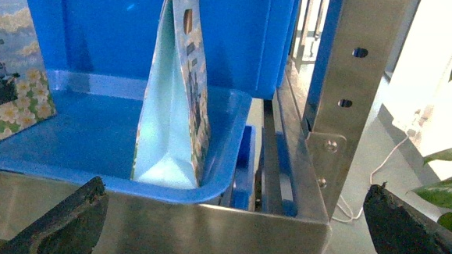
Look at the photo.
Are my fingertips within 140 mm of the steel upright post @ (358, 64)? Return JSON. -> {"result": false}
